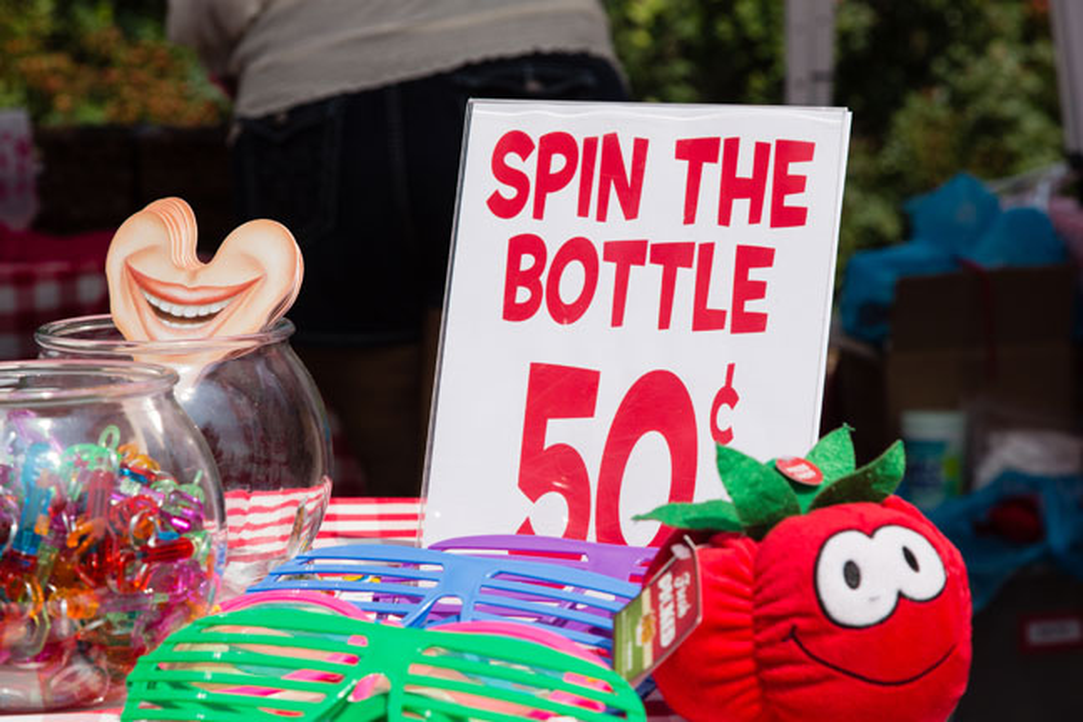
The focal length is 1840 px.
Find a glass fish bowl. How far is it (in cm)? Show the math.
Location: (236, 430)
Endpoints: (106, 316), (320, 523)
Apparent size = √((320 - 106)² + (523 - 316)²) = 298 px
Real size ≈ 16.4 cm
Depth = focal length × real size / apparent size = 1840 × 16.4 / 298 = 101.3 cm
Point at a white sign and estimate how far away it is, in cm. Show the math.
Location: (627, 310)
Endpoints: (427, 544), (774, 109)
Apparent size = √((774 - 427)² + (544 - 109)²) = 556 px
Real size ≈ 32.0 cm
Depth = focal length × real size / apparent size = 1840 × 32.0 / 556 = 105.9 cm
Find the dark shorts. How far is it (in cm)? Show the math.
Location: (383, 189)
Endpoints: (289, 313), (587, 55)
Apparent size = √((587 - 289)² + (313 - 55)²) = 394 px
Real size ≈ 39.7 cm
Depth = focal length × real size / apparent size = 1840 × 39.7 / 394 = 185.4 cm
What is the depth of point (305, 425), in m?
1.04
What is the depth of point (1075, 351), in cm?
262.2
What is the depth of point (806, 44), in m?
2.42
